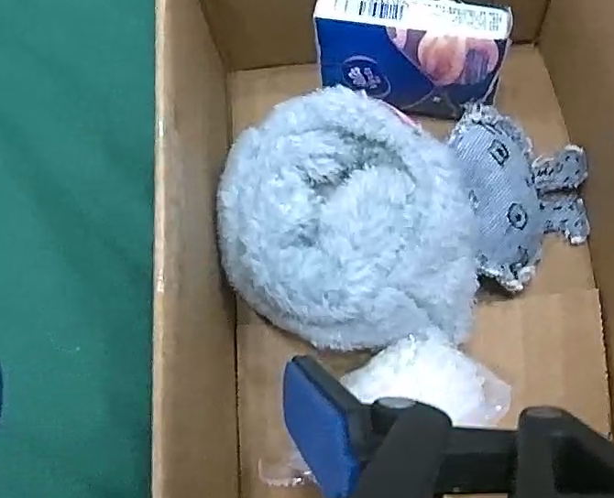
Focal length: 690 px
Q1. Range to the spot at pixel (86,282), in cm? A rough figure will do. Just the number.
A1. 28

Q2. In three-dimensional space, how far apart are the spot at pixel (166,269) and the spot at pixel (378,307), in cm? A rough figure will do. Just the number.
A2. 7

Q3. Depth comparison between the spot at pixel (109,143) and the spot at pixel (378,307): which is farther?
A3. spot at pixel (109,143)

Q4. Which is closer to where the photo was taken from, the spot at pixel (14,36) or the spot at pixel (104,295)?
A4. spot at pixel (104,295)

